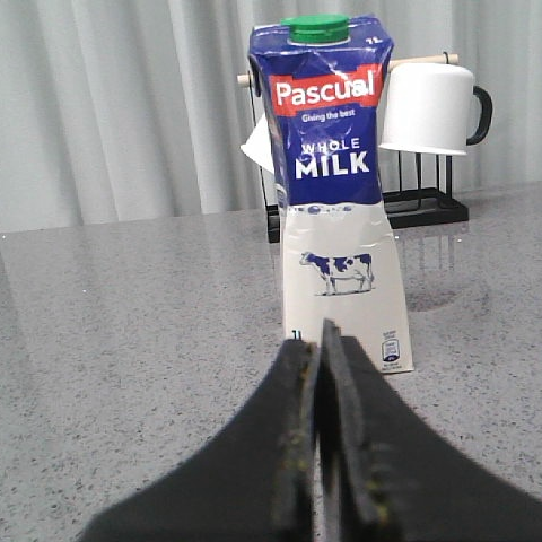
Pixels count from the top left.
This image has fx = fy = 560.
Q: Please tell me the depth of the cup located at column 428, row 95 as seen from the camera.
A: I'd say 54.2 cm.
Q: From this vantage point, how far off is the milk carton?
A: 26.8 cm, roughly.
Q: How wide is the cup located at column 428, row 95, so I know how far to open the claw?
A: Approximately 8.3 cm.
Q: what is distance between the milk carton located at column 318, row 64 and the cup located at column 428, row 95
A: approx 30.0 cm
